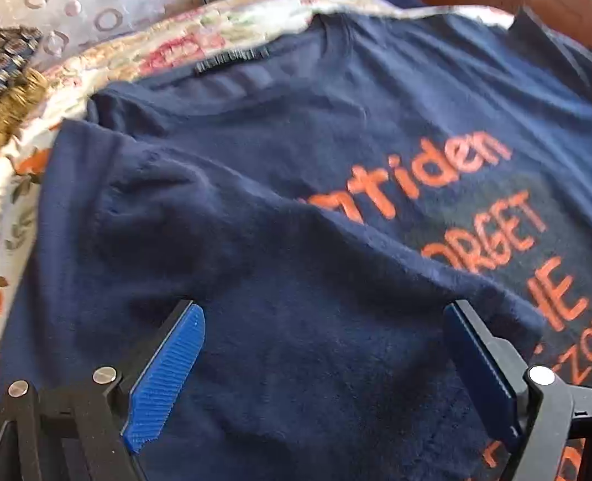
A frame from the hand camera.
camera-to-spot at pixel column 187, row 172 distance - 150mm
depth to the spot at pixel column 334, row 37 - 240mm
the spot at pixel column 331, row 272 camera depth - 130mm
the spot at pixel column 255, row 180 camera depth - 166mm
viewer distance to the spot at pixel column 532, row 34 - 215mm
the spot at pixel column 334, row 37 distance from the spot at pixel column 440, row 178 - 162mm
